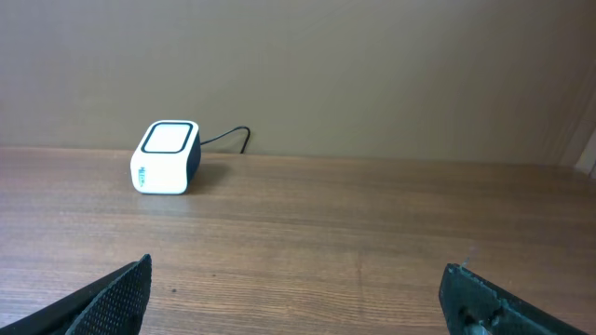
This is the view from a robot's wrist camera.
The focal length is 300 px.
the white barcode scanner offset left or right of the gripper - 20.5 centimeters left
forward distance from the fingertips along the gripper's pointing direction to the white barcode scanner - 36.5 centimeters
